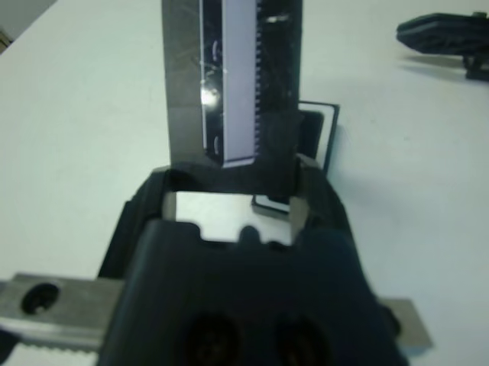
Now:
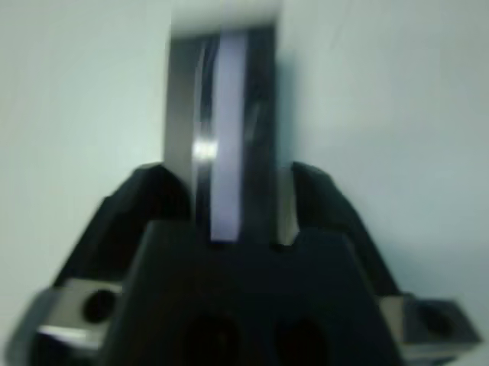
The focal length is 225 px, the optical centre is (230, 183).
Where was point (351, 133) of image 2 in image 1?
[389, 164]
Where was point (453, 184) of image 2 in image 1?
[450, 207]
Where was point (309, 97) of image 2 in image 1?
[366, 139]
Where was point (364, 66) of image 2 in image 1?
[403, 131]
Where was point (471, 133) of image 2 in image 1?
[465, 182]
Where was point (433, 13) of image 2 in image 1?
[451, 114]
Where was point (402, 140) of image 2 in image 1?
[421, 175]
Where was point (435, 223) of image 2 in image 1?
[436, 227]
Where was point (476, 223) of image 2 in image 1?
[464, 233]
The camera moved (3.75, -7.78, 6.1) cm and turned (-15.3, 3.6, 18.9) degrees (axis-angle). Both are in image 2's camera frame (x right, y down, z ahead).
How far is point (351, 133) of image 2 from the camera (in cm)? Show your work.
Match in image 1: (389, 164)
Lens distortion: small
Corrected for the turn = (389, 164) rotated by (15.3, -3.6, -18.9) degrees = (357, 51)
Parallax in y = 51 - 133 = -82 px
Pixels from centre = 51 - 183 = -132 px
Depth = (focal length * move down - pixels from centre * move ahead) / parallax = (225 * (-7.78) - (-132) * 6.1) / (-82) = (-1750.5 - (-805.2)) / (-82) = -945.3 / (-82) = 11.5 cm
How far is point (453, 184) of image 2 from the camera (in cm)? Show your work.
Match in image 1: (450, 207)
Lens distortion: small
Corrected for the turn = (450, 207) rotated by (15.3, -3.6, -18.9) degrees = (420, 78)
Parallax in y = 78 - 184 = -106 px
Pixels from centre = 78 - 183 = -105 px
Depth = (focal length * move down - pixels from centre * move ahead) / parallax = (225 * (-7.78) - (-105) * 6.1) / (-106) = (-1750.5 - (-640.5)) / (-106) = -1110 / (-106) = 10.5 cm
